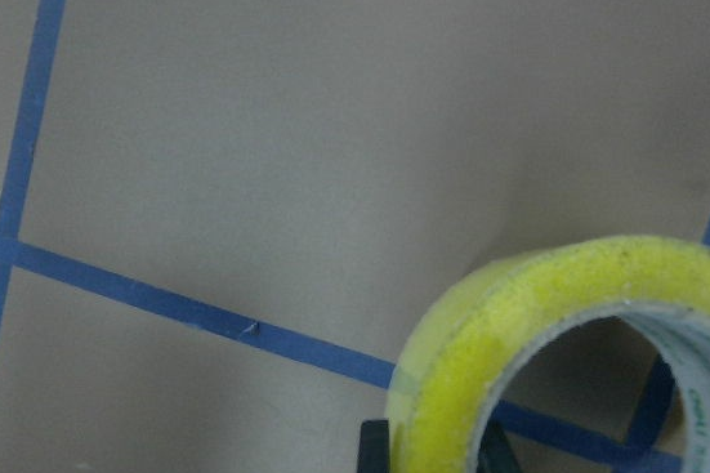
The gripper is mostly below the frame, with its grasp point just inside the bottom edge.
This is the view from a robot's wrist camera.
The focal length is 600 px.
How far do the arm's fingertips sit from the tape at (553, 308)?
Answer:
5.8 cm away.
